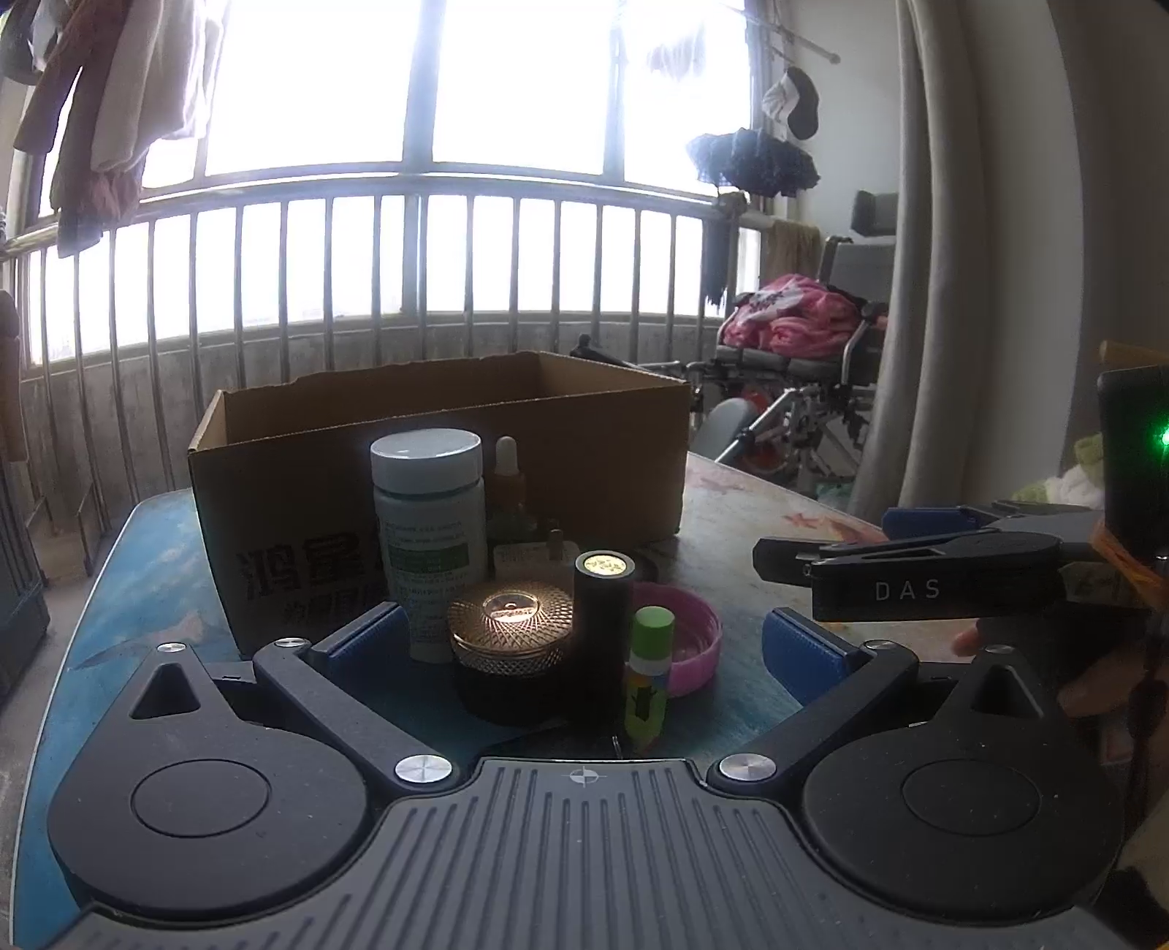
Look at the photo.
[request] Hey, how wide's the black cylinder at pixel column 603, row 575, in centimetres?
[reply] 2.0 cm.
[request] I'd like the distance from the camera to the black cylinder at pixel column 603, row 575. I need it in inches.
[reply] 7.4 in.
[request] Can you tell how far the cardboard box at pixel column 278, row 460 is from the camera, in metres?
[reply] 0.213 m.
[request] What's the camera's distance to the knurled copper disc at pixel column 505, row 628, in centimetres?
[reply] 21.0 cm.
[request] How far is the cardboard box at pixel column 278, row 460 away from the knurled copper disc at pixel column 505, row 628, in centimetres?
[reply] 12.3 cm.
